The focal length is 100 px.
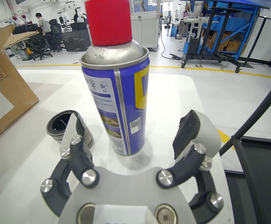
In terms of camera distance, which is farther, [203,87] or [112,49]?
[203,87]

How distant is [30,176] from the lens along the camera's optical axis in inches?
6.42

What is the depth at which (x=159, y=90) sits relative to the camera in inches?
12.47

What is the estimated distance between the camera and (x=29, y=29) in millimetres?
3095

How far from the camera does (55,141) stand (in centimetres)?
21.1

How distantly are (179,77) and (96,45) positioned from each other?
36.0 cm

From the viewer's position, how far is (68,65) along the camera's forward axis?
2622 mm

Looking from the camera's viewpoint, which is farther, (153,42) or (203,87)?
(153,42)

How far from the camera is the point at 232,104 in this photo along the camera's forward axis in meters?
1.098

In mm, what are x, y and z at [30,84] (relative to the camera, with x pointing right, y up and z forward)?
(-442, 104, 425)

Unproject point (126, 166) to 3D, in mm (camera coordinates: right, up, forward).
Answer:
(-9, -99, 167)

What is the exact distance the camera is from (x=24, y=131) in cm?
23.9

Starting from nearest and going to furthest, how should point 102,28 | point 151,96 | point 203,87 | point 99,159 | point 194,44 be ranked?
point 102,28 → point 99,159 → point 151,96 → point 203,87 → point 194,44

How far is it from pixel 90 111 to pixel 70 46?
4745mm

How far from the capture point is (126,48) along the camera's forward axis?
80 mm

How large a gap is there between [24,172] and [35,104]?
0.223m
